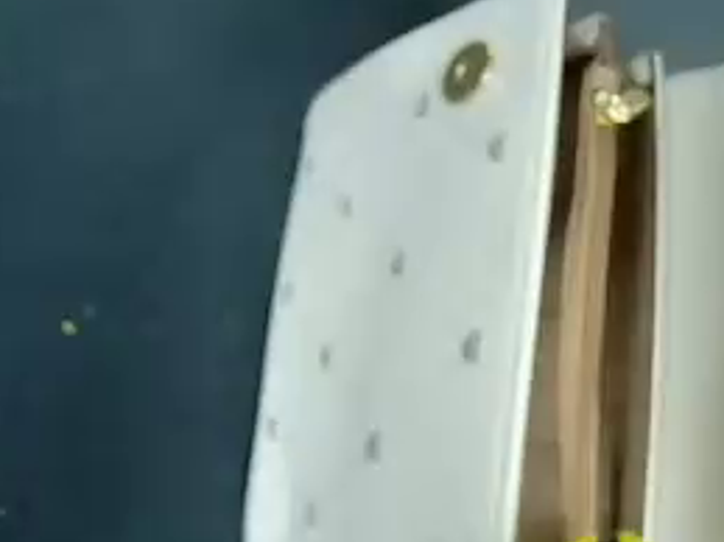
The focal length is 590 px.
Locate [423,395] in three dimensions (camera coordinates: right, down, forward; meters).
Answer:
(0.014, 0.029, 0.139)

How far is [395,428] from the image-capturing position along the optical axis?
14.5 centimetres

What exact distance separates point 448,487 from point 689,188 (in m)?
0.10

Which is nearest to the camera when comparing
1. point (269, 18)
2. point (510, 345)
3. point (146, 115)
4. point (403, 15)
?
point (510, 345)

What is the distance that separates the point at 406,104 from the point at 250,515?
0.15 m

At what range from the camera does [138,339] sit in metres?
0.22

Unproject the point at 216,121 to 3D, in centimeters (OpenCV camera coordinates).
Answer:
(-6.5, -6.1, 24.1)

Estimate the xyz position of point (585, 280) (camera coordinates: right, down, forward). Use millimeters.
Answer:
(51, 2, 130)

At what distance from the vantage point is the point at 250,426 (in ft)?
0.75

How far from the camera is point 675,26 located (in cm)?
35.9

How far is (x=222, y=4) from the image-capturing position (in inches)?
9.75

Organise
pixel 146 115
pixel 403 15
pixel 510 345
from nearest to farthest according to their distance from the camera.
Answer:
pixel 510 345, pixel 146 115, pixel 403 15

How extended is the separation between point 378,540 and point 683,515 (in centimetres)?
7.8

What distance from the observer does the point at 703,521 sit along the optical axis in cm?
11.7

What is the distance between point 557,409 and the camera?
4.88 inches

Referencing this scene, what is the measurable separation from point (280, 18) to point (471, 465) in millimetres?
216

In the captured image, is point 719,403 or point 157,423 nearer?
point 719,403

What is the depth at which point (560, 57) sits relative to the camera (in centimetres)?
13.2

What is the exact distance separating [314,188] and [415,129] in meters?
0.06

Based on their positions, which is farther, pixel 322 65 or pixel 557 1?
pixel 322 65

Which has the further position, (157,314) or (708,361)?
(157,314)

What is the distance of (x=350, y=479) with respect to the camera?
15.9cm

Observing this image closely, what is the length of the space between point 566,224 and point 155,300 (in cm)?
16.0
